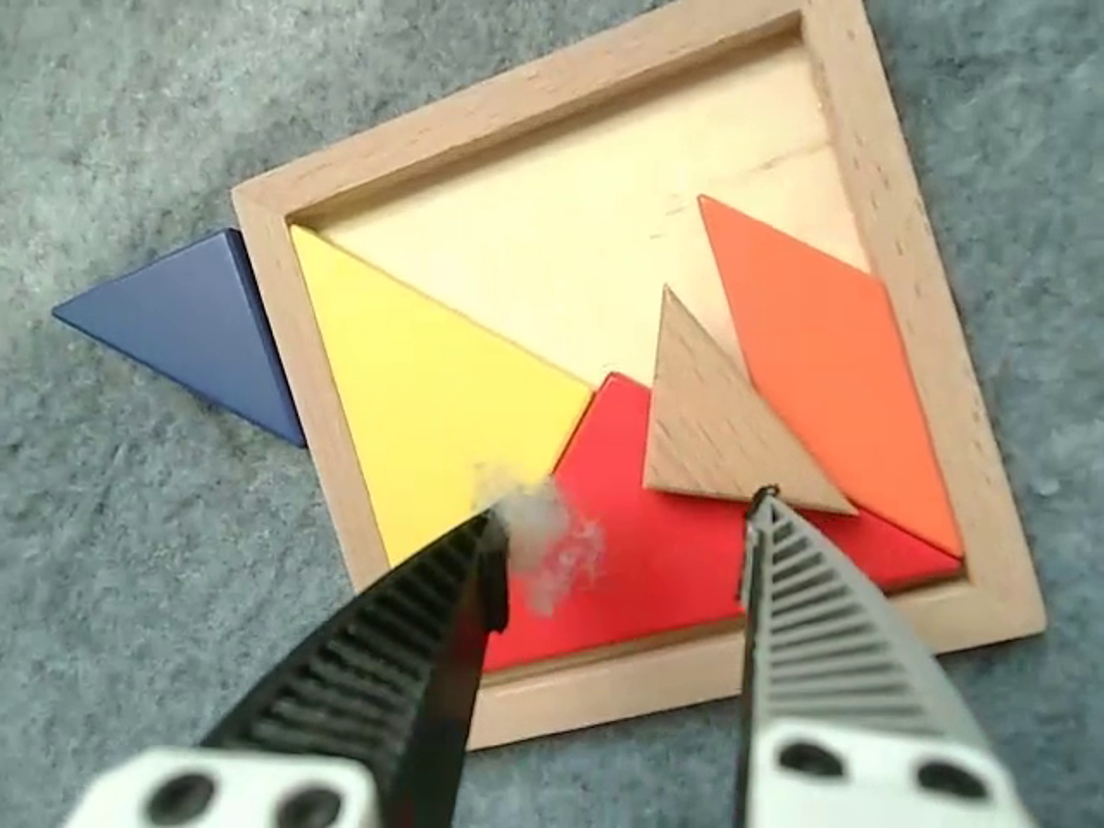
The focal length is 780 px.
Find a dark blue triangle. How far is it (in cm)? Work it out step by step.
Location: (190, 319)
Opposite edges: (176, 382), (246, 255)
Size in the image = √((246 - 176)² + (382 - 255)²) = 145 px
Real size ≈ 3.0 cm
Distance from the camera = focal length × real size / size in the image = 780 × 3.0 / 145 = 16.1 cm
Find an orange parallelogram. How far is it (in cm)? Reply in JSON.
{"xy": [830, 361], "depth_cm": 13.5}
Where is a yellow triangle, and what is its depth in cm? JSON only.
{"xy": [425, 388], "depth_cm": 14.8}
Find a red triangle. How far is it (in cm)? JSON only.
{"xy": [654, 578], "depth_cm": 14.1}
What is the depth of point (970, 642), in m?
0.131
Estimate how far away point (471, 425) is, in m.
0.147
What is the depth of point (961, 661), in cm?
13.9
